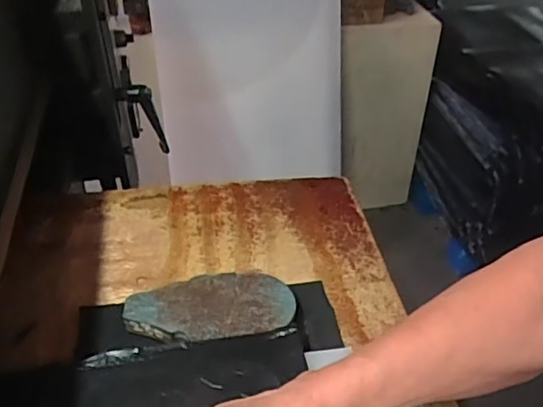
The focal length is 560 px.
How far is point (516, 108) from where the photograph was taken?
60.08 inches

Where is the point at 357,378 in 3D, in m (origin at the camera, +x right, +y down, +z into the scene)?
(0.059, 0.121, 0.382)

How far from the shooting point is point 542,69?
5.386 ft

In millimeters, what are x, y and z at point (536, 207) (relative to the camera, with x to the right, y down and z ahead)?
(733, 11, 1506)

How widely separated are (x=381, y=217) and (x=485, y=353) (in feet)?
5.590

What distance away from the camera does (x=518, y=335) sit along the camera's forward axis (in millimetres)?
394

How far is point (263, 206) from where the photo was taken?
67.7cm

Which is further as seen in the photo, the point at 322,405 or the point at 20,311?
the point at 20,311

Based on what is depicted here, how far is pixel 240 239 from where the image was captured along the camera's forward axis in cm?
63.2

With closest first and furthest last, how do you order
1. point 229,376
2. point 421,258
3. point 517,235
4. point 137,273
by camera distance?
1. point 229,376
2. point 137,273
3. point 517,235
4. point 421,258

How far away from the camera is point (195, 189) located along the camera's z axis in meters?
0.693

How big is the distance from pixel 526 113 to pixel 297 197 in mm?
1090

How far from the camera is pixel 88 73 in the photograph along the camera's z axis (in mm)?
754

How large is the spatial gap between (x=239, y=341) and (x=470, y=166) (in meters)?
1.264

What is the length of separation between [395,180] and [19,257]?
1.591m

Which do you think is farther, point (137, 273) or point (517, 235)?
point (517, 235)

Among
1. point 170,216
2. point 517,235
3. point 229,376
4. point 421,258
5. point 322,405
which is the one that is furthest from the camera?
point 421,258

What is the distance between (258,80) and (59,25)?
0.937m

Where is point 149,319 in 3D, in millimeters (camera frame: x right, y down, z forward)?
(-109, 105, 508)

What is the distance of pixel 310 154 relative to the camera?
1822 mm

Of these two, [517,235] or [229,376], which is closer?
[229,376]

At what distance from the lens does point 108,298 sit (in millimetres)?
564

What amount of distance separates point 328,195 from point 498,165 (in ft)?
3.130
